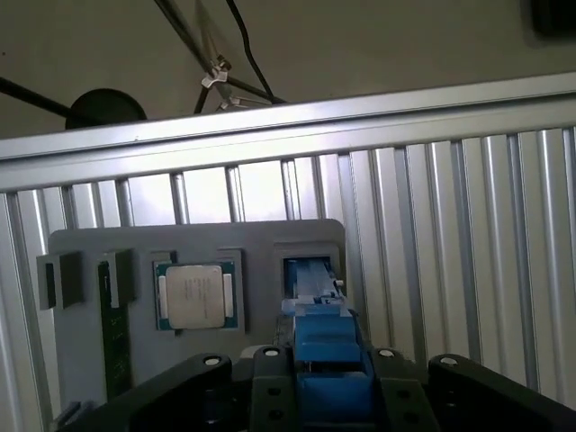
Find the depth of the holder located at (226,237). Answer in a sentence. Answer "can't see it" if you can't see it.
The holder located at (226,237) is at a depth of 24.5 cm.
If I drew a straight line from the small square chip located at (196,295) to the spot at (435,268), how long would it be? Answer in a sentence. Answer "can't see it" if you can't see it.
Measured in 3D, the distance from the small square chip located at (196,295) to the spot at (435,268) is 16.9 cm.
